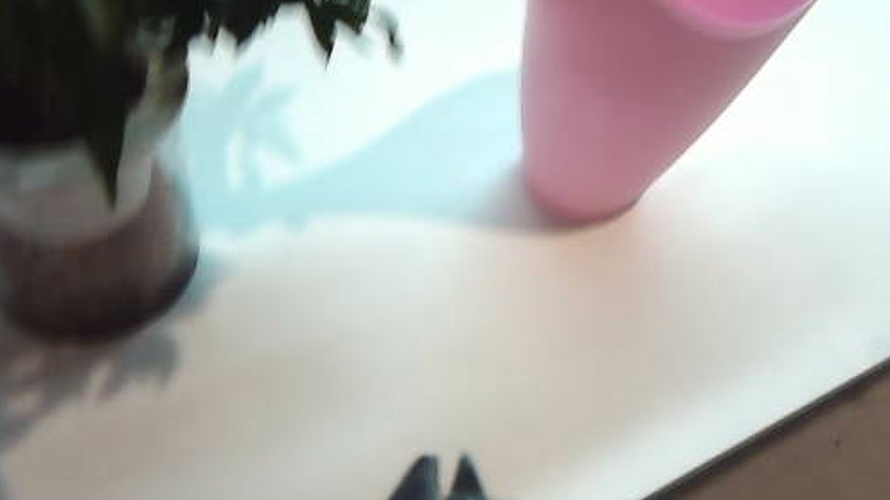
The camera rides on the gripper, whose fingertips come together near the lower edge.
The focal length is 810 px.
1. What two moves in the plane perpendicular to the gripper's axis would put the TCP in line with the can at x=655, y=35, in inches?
right by 2.5 inches; down by 1.8 inches
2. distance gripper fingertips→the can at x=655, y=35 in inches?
~11.3 inches
